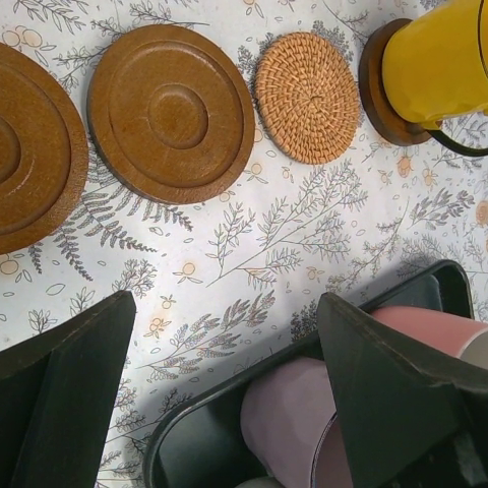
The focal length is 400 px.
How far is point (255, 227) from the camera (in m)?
0.29
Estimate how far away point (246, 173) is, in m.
0.28
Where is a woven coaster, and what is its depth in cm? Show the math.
Location: (306, 97)
Opposite edges: (286, 34), (328, 162)
Size in the image = √((328 − 286)² + (162 − 34)²) = 135 px
True size ≈ 9.9 cm
Depth = focal length × true size ÷ size in the image = 400 × 9.9 ÷ 135 = 29.3 cm
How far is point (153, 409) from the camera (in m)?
0.26
